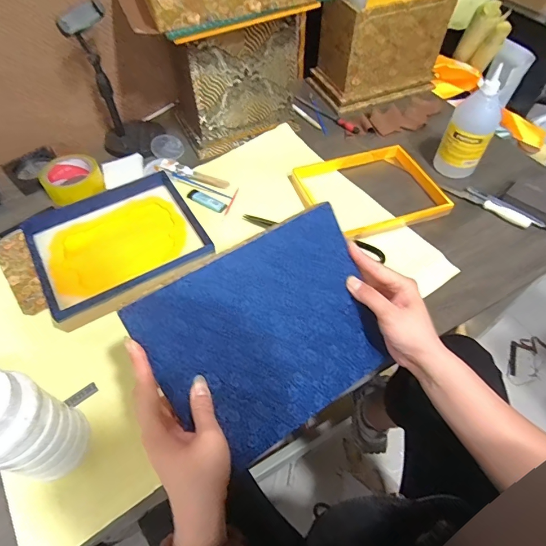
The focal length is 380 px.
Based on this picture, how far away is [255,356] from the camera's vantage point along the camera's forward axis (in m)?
0.396

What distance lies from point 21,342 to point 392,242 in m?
0.584

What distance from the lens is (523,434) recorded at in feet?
1.286

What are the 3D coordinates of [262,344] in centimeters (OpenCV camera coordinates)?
(-1.1, 7.6, 39.9)

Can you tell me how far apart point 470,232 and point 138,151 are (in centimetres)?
64.4

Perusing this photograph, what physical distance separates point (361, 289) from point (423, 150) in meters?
0.486

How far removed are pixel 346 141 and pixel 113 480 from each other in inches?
28.24

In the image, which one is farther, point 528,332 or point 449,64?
point 528,332

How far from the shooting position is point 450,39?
104.1cm

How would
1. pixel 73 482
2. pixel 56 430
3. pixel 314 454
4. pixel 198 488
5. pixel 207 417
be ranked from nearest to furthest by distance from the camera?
pixel 198 488 → pixel 207 417 → pixel 56 430 → pixel 73 482 → pixel 314 454

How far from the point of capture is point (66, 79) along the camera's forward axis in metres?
0.716

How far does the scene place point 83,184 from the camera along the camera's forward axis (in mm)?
689

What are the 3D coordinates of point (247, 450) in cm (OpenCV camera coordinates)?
(-2.7, 18.6, 39.4)

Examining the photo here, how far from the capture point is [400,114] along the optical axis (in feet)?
2.703

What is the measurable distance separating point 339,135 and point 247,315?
1.831ft

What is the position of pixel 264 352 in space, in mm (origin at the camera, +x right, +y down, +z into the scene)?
(-9, 84, 400)

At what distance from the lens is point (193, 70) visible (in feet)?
2.088

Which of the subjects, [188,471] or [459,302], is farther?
[459,302]

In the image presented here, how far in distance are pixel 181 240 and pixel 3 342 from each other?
0.943 ft

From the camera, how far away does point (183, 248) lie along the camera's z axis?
0.610 metres

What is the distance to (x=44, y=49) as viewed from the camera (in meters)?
0.672

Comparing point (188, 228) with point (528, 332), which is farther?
point (528, 332)

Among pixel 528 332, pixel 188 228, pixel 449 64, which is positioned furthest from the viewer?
pixel 528 332
